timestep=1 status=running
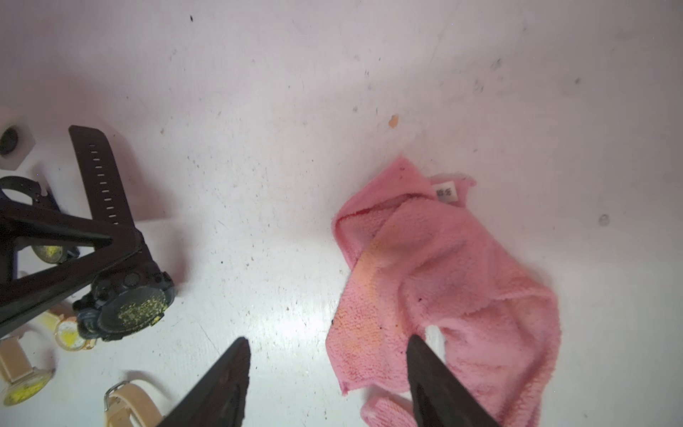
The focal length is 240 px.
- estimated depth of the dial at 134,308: 16.7 centimeters.
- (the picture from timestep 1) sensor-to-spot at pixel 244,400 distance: 6.8 centimeters.
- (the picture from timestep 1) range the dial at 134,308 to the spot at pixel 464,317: 21.2 centimeters.
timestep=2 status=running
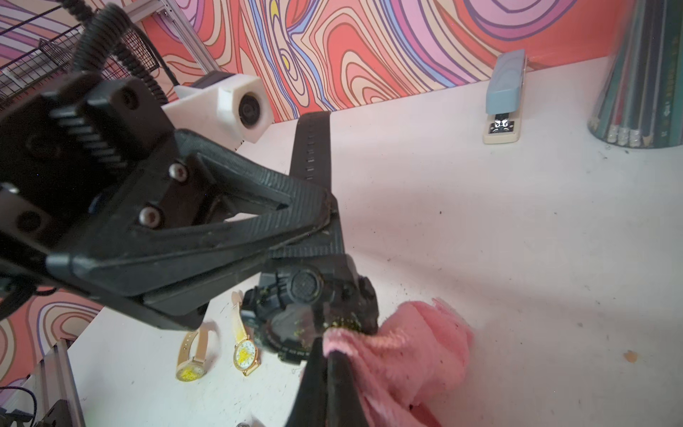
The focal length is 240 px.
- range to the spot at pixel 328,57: 55.7 centimeters.
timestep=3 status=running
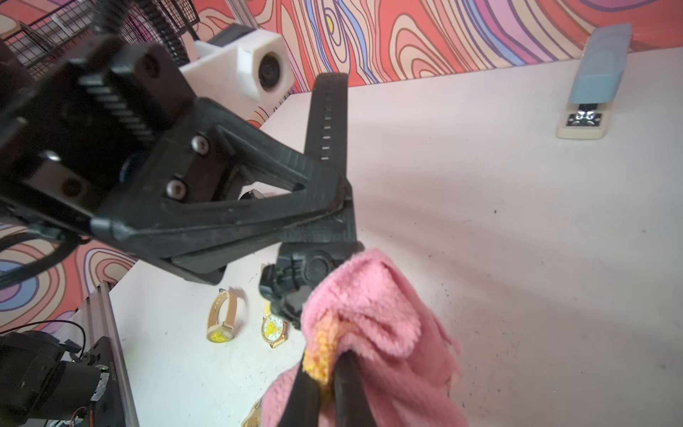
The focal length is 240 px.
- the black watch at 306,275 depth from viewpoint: 9.0 centimeters.
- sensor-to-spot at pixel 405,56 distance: 51.8 centimeters.
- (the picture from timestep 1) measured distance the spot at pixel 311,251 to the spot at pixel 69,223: 15.4 centimeters.
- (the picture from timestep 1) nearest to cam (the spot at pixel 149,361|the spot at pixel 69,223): The spot at pixel 69,223.
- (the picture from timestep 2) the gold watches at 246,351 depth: 28.8 centimeters.
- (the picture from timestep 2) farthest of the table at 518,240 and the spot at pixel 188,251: The table at 518,240.
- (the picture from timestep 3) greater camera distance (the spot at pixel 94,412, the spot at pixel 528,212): The spot at pixel 94,412.
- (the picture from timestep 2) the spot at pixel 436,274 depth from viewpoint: 25.4 centimeters.
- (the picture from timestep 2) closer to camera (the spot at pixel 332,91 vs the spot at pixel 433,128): The spot at pixel 433,128.
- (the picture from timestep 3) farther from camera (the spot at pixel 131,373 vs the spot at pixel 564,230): The spot at pixel 131,373.
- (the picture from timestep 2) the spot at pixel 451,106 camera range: 41.6 centimeters.
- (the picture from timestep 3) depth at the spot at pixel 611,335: 17.6 centimeters.
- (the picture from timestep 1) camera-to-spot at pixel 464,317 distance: 12.7 centimeters.
